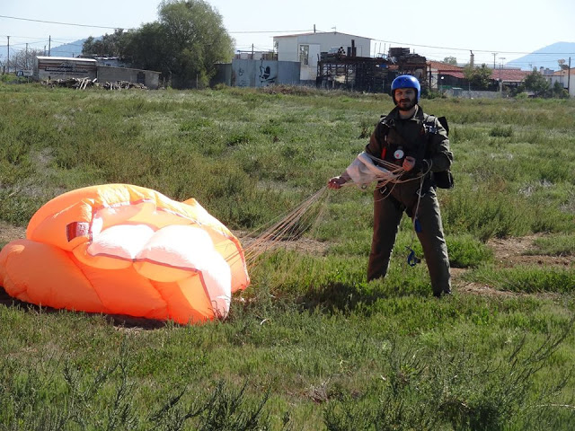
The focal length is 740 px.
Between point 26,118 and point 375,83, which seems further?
point 375,83

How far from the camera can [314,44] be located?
259ft

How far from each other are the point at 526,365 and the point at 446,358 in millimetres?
445

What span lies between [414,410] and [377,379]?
695 mm

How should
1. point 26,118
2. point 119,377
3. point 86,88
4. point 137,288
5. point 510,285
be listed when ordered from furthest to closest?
point 86,88
point 26,118
point 510,285
point 137,288
point 119,377

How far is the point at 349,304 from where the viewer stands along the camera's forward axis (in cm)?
584

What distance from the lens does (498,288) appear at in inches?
261

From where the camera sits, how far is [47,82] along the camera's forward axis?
170 ft

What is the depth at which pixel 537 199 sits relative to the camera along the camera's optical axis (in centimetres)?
1108

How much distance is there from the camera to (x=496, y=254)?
26.8 ft

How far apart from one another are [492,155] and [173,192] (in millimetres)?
7511

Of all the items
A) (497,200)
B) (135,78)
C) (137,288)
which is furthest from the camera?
(135,78)

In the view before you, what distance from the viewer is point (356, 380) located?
4.23 metres

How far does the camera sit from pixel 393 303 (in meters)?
5.80

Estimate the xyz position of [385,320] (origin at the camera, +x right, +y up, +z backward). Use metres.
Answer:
(0.72, -0.76, -5.44)

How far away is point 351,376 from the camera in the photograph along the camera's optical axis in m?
4.30

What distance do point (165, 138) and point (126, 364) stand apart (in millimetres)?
12352

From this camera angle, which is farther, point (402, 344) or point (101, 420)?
point (402, 344)

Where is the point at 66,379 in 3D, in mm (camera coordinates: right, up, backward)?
(-1060, -788, -3576)

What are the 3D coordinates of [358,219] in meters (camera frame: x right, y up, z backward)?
(0.91, -0.05, -9.45)

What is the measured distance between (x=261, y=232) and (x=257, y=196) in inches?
53.2

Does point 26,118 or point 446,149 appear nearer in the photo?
point 446,149

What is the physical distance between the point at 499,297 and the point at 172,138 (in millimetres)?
10760
